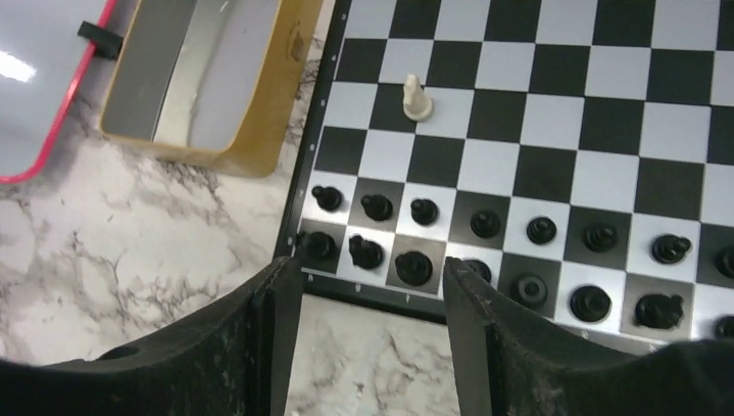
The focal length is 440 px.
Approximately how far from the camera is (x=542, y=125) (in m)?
0.25

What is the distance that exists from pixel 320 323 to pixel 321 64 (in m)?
0.18

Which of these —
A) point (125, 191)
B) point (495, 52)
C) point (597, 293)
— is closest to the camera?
point (597, 293)

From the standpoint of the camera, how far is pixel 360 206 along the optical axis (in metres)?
0.28

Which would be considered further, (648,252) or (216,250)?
(216,250)

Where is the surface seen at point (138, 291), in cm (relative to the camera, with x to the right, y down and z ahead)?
(-17.0, 6.3, 33.6)

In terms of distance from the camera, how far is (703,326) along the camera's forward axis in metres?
0.21

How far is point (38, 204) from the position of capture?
0.39m

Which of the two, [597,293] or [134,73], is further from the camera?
[134,73]

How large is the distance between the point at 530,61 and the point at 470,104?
0.144 feet

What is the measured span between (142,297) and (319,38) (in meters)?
0.23

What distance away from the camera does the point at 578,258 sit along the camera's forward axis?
23.2cm

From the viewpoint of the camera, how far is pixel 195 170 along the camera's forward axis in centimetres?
34.4

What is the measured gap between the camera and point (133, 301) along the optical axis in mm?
336

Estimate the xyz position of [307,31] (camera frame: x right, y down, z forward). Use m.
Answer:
(-0.043, -0.129, 0.327)

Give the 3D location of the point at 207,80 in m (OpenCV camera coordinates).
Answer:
(-0.125, -0.101, 0.355)

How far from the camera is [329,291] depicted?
0.894 ft

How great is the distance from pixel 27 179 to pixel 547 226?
1.286ft

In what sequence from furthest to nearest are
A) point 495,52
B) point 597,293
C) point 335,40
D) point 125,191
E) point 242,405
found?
point 125,191 → point 335,40 → point 495,52 → point 597,293 → point 242,405

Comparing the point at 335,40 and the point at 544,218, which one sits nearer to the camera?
the point at 544,218

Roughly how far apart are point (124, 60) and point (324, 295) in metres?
0.22

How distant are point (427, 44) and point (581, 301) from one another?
0.18 meters

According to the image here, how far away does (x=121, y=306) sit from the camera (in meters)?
0.34
